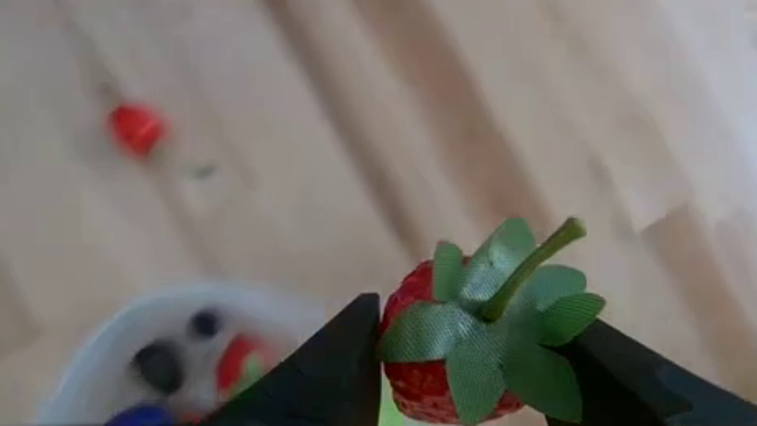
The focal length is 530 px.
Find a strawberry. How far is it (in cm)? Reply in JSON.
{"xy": [485, 308], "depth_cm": 8.8}
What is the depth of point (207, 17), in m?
0.297
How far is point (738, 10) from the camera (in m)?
0.340
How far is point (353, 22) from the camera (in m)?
0.307
